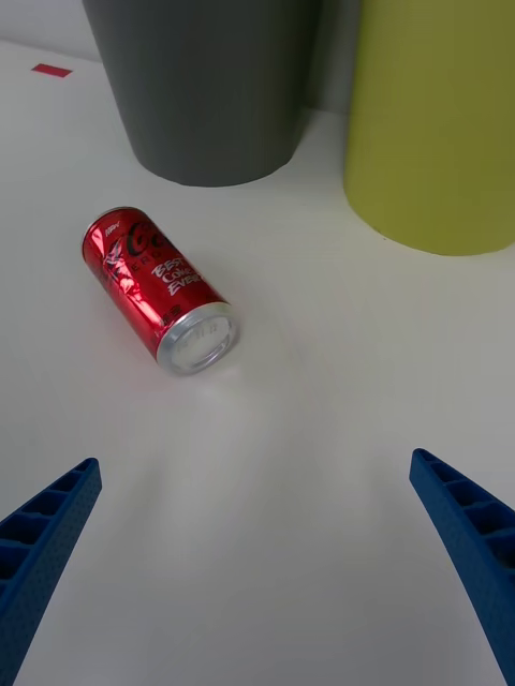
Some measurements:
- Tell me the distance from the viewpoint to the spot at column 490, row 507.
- around 117 millimetres
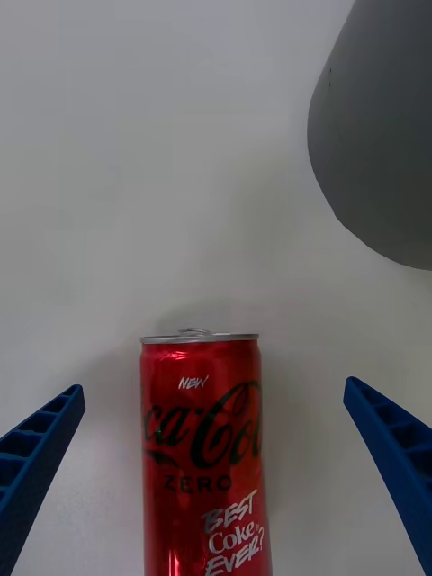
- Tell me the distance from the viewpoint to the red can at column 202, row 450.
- around 126 millimetres
